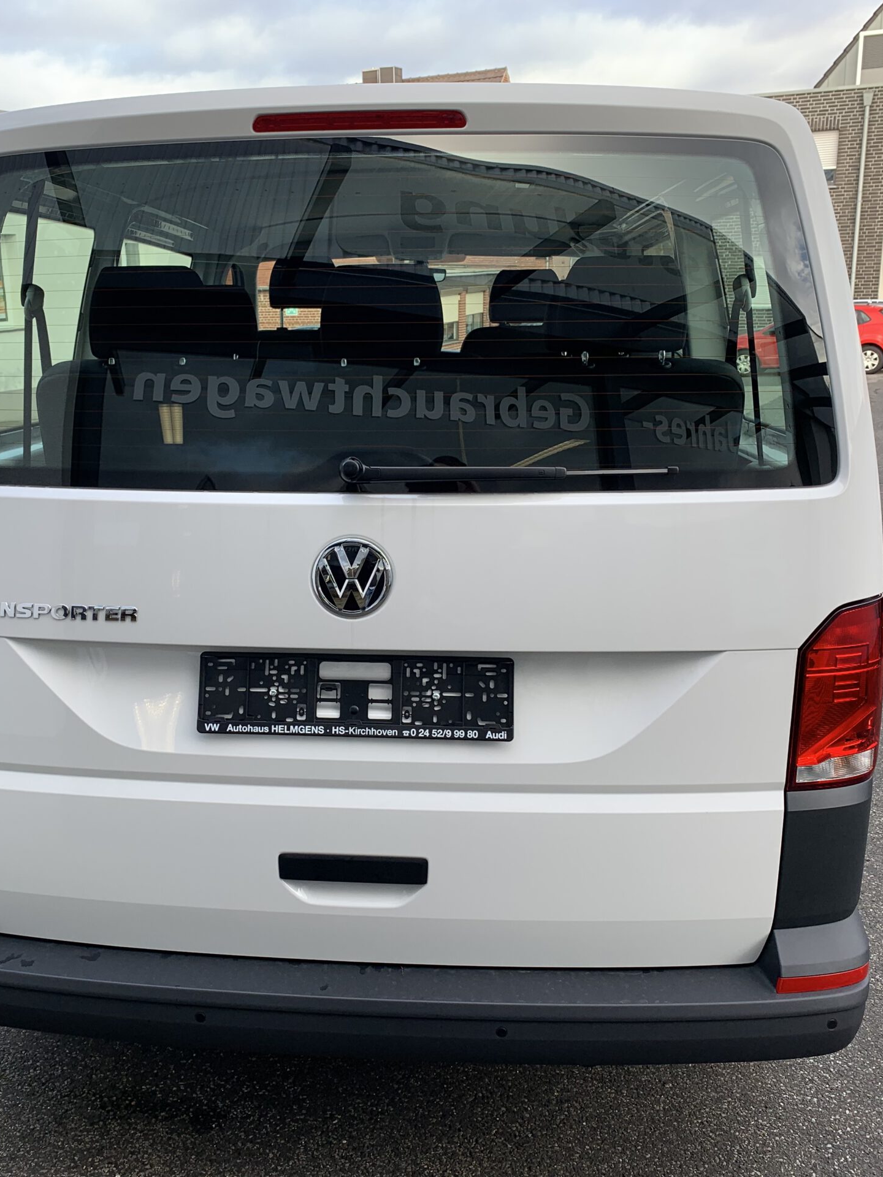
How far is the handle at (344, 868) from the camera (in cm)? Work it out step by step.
Endpoints: (278, 867), (427, 871)
Physical span ~ 25.4 cm
Span in pixels = sqrt((427 - 278)**2 + (871 - 867)**2) = 149 px
Focal length ~ 1180 px
Distance = focal length * physical span / span in pixels = 1180 * 25.4 / 149 = 201.2 cm
